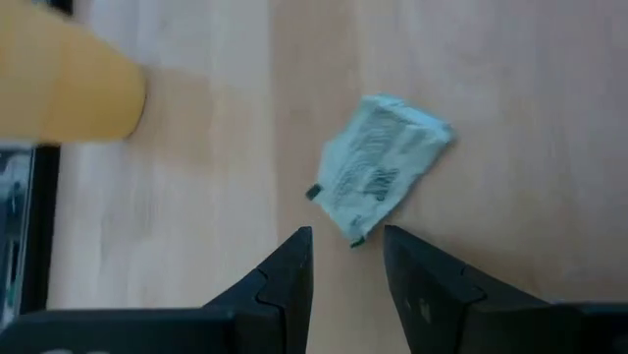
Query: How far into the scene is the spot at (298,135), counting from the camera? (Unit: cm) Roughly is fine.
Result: approx. 15 centimeters
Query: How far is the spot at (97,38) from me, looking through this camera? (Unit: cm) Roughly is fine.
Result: approx. 20 centimeters
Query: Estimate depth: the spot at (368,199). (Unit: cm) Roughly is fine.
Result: approx. 11 centimeters
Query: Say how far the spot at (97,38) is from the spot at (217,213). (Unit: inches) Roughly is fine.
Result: approx. 6 inches
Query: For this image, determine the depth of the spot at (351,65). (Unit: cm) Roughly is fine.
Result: approx. 13 centimeters
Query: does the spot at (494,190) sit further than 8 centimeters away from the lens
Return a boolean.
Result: true
